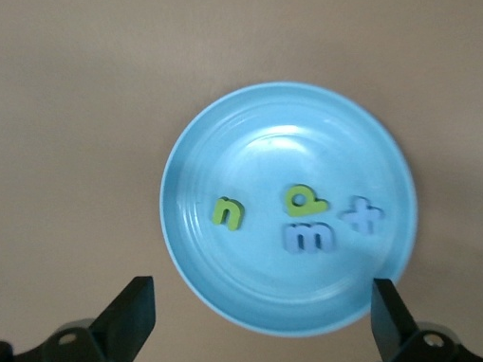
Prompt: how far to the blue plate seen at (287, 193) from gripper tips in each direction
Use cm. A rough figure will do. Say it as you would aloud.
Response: right by one centimetre, then up by two centimetres, then forward by thirteen centimetres

